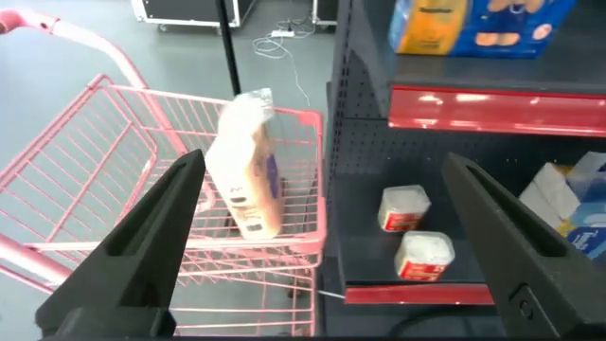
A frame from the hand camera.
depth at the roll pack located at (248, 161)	0.447 metres
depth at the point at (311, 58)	2.162 metres
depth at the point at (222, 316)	1.017 metres
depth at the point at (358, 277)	0.605 metres
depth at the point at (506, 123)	0.294 metres
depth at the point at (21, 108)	1.788 metres
